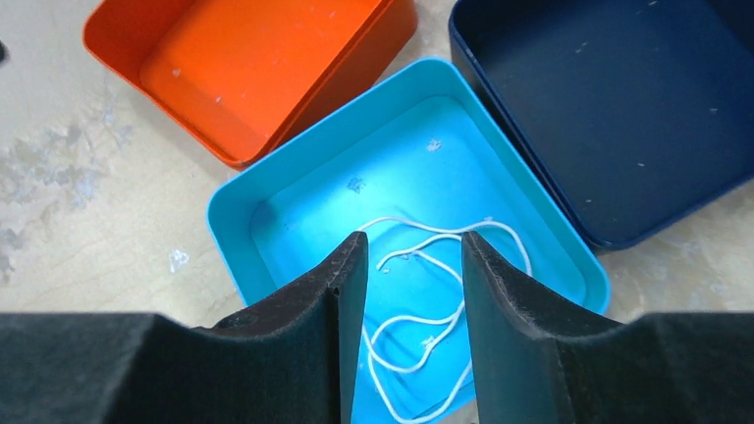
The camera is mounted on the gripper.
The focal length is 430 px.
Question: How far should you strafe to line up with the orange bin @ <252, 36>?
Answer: 13.7 cm to the left

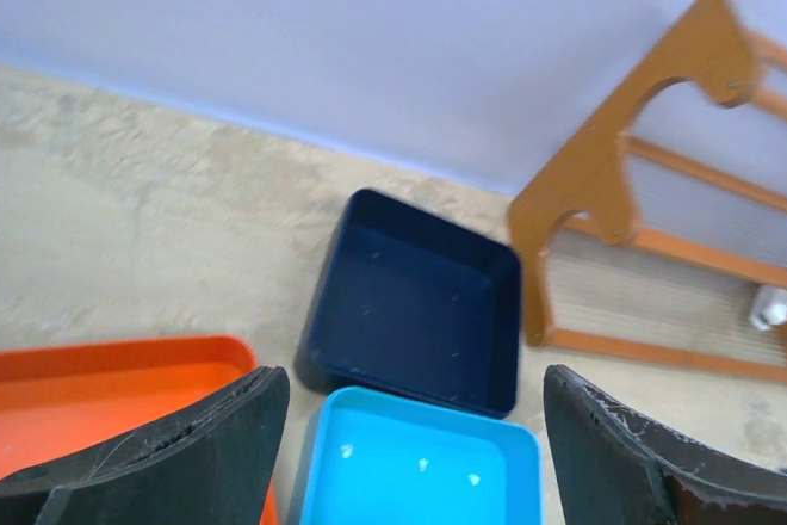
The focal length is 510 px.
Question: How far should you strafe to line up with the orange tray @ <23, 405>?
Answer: 26.6 cm to the left

